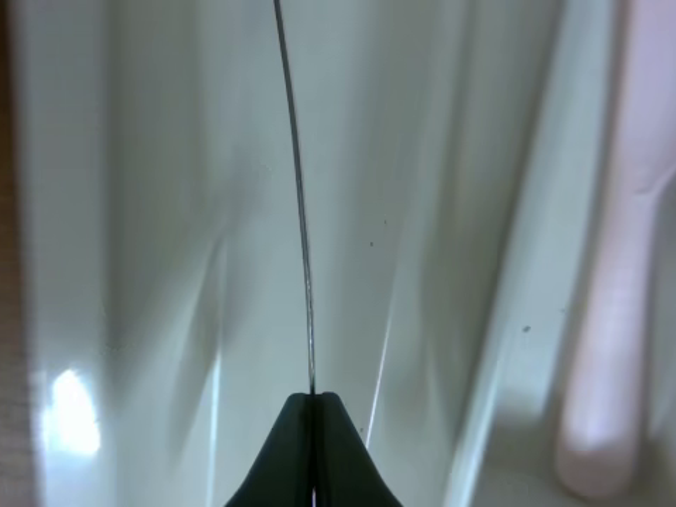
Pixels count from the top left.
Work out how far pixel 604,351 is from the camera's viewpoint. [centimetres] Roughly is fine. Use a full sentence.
The camera is separated from pixel 604,351 by 13 cm.

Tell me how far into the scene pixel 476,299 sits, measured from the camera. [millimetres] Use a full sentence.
From where the picture was taken, pixel 476,299 is about 131 mm away.

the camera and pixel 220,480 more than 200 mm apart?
no

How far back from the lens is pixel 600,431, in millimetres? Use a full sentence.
Seen from the camera, pixel 600,431 lies at a depth of 137 mm.

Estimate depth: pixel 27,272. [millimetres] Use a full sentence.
In camera coordinates, pixel 27,272 has a depth of 142 mm.

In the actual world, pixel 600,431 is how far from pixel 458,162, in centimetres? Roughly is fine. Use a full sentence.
Pixel 600,431 and pixel 458,162 are 9 cm apart.

